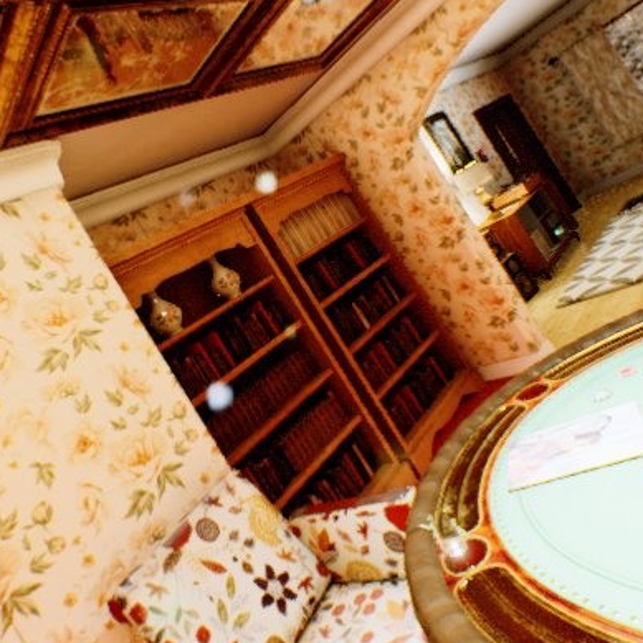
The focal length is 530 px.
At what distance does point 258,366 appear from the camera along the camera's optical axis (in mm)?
4108

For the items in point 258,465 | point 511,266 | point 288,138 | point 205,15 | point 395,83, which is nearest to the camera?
point 205,15

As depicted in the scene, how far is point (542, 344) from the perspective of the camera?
4991 mm

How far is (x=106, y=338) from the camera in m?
2.64

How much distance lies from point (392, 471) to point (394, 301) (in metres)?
1.54

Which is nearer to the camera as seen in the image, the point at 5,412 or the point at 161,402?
the point at 5,412

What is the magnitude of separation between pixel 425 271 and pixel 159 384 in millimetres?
3055

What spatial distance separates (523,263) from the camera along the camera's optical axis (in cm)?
720

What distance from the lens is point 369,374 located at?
14.6 feet

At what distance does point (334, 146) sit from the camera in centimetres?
498

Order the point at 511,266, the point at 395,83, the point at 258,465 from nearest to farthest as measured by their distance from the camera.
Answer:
the point at 258,465
the point at 395,83
the point at 511,266

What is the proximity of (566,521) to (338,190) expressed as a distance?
386 centimetres

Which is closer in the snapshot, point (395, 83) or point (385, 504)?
point (385, 504)

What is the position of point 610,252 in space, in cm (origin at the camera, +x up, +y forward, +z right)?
(87, 680, 337)

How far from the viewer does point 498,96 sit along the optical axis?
9.73 meters

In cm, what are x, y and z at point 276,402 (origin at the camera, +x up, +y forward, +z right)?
(-56, 379, -34)

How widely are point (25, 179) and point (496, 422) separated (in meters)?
2.44

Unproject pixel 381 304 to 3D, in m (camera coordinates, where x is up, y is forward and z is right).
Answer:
(0.17, 4.84, 0.50)

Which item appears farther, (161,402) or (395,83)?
(395,83)

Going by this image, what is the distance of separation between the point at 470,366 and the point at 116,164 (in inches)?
145

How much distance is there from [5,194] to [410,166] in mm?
3323

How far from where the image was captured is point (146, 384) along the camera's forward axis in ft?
8.92

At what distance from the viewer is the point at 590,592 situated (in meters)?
1.08
